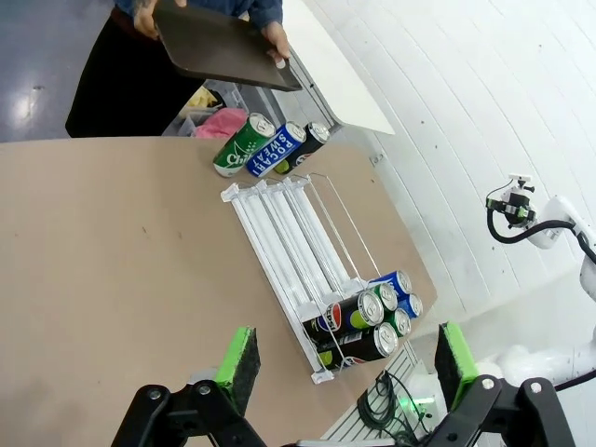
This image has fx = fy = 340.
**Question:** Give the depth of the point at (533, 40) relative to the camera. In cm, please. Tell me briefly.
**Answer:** Measured from the camera, the point at (533, 40) is 138.3 cm away.

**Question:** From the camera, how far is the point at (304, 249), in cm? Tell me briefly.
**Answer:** In this image, the depth of the point at (304, 249) is roughly 67.7 cm.

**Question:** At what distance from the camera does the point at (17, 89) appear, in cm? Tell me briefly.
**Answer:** From the lens, the point at (17, 89) is about 114.0 cm away.

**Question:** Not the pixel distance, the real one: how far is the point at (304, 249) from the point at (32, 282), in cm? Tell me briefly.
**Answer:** A string stretched from the point at (304, 249) to the point at (32, 282) would measure 49.4 cm.

